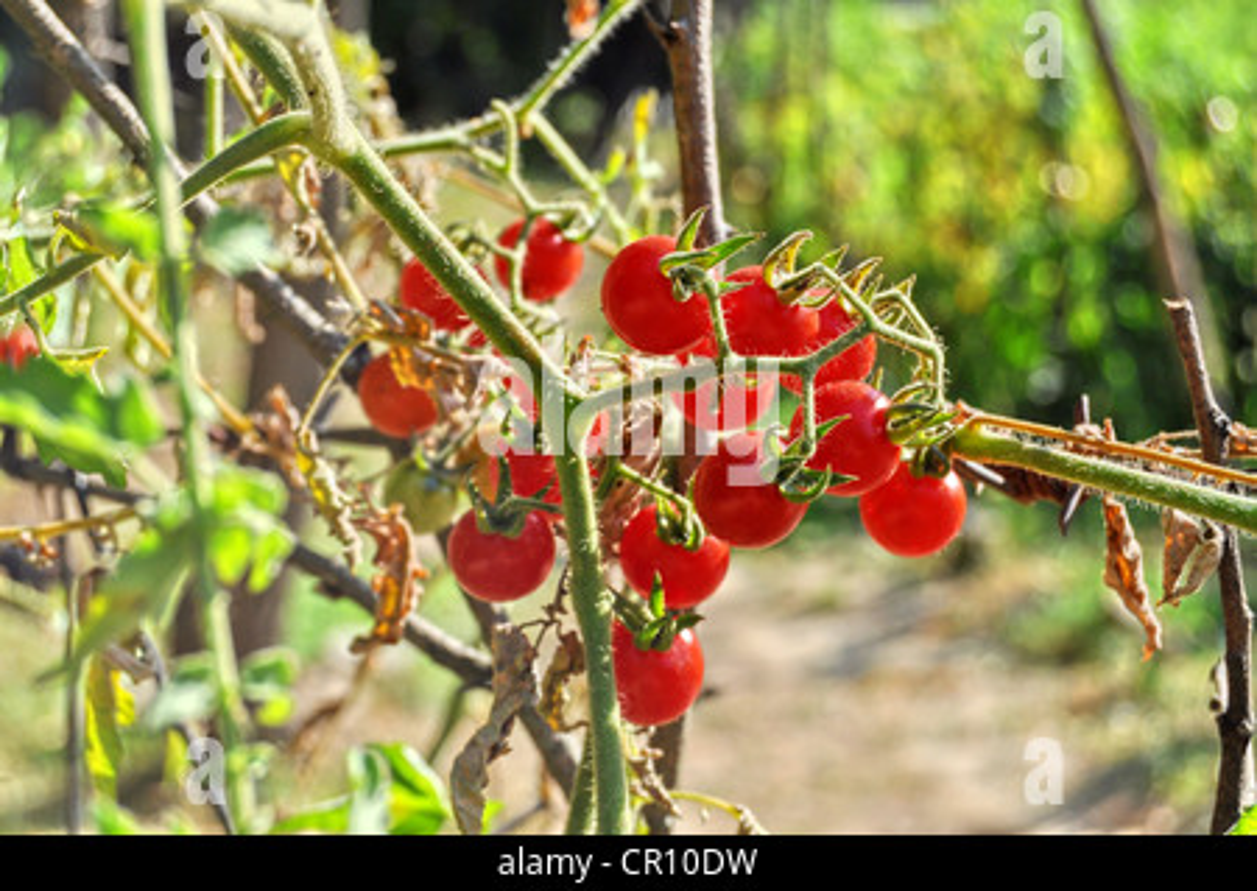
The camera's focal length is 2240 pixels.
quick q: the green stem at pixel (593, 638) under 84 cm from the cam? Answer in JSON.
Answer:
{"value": true}
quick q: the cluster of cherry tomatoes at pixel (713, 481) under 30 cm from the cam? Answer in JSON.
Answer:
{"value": false}
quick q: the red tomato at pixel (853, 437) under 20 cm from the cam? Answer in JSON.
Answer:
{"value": false}
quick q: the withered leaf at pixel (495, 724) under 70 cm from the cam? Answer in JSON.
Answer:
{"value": true}
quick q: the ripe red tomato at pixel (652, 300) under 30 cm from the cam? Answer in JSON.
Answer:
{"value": false}
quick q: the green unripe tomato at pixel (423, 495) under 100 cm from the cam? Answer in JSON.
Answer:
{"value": true}
